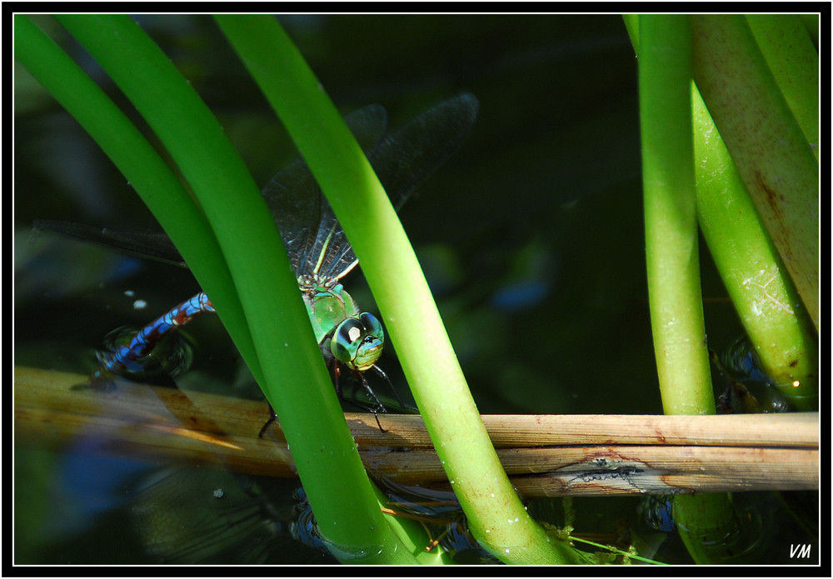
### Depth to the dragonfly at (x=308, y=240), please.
11.4 centimeters

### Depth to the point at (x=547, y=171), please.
11.2 centimeters

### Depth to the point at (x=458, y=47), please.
12.1 centimeters

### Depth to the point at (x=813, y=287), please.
6.0 centimeters

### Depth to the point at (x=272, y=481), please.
7.8 centimeters

